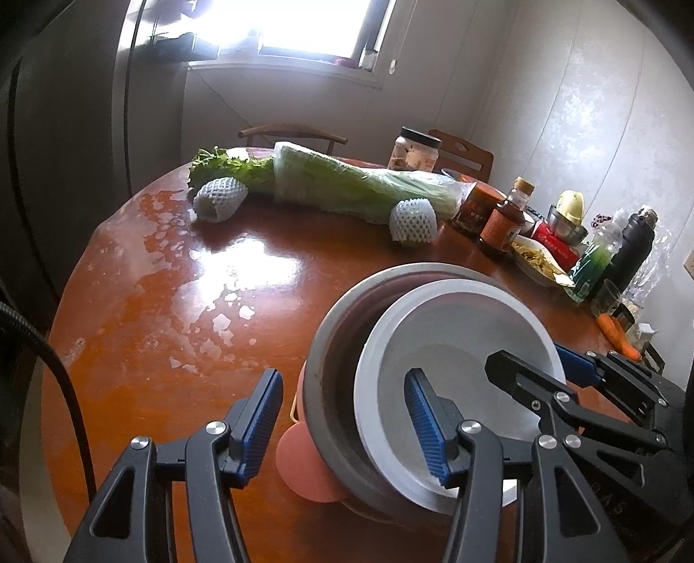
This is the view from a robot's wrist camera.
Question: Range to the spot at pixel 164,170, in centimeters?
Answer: 85.1 cm

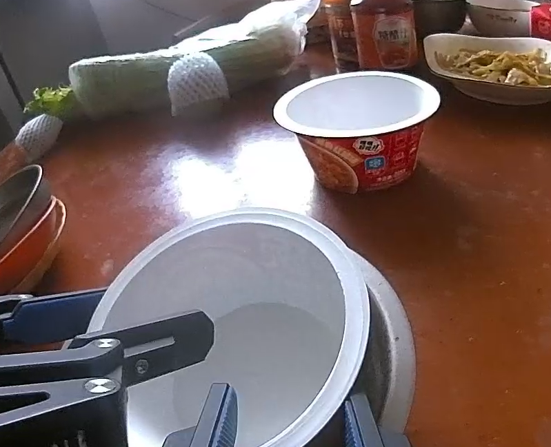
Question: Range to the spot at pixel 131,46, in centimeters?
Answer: 139.1 cm

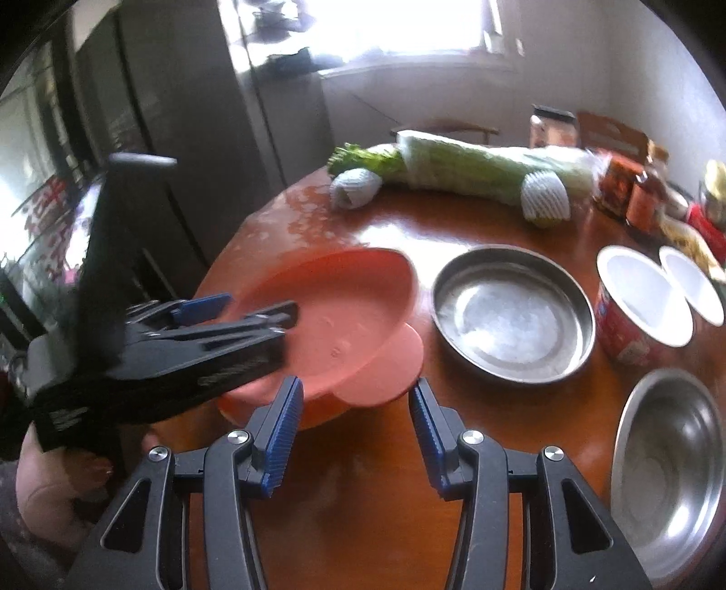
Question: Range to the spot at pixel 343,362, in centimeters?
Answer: 15.8 cm

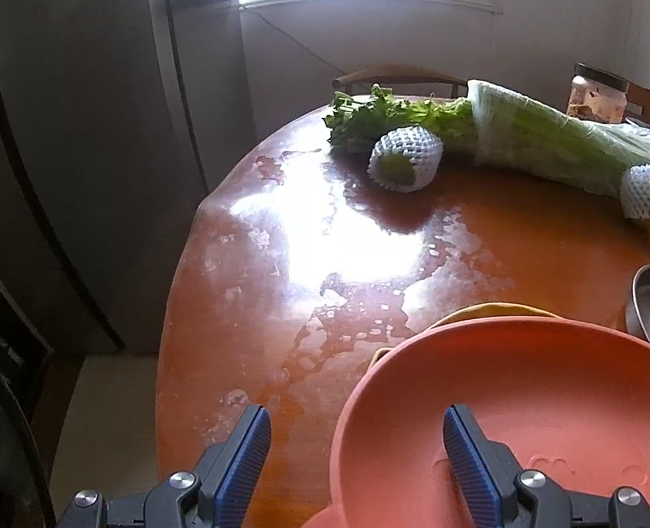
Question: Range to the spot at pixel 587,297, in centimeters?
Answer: 18.1 cm

